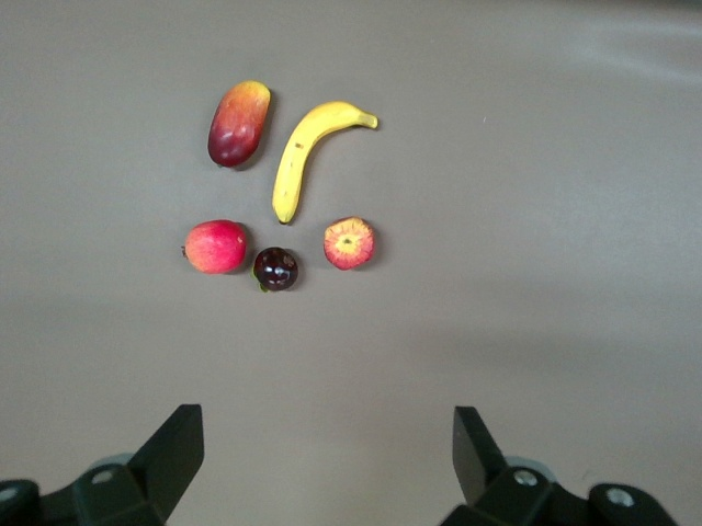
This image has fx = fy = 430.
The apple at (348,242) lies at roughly 54.0 centimeters from the camera.
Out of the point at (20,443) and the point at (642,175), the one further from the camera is the point at (20,443).
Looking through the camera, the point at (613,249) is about 58.1 centimeters away.
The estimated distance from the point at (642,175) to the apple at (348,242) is 41.0 centimeters.
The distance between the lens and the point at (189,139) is 60.8 centimeters.
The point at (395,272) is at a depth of 60.3 centimeters.
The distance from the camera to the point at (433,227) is 59.5 centimeters.
